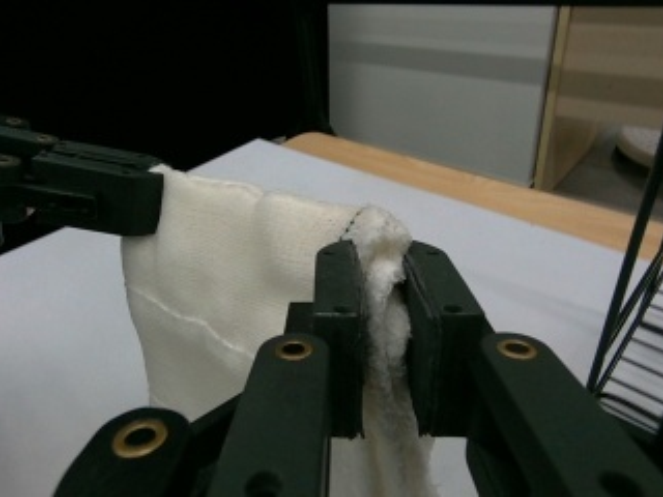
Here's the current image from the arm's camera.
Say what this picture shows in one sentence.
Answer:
Two dark robot grippers hold a piece of off-white fabric above a white surface.
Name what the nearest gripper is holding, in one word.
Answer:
Cloth
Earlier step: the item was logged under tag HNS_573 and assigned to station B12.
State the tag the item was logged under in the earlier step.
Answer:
The item was logged under tag HNS_573.
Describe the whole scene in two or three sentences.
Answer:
A dark gripper in the foreground pinches the edge of an off-white cloth, while another dark gripper on the left holds its upper corner. Below them is a white surface with a wooden edge behind it. A black wire rack stands on the right, and a pale panel and wooden furniture are in the background.
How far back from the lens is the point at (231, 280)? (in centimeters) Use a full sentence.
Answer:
The depth at the point at (231, 280) is 14.4 centimeters.
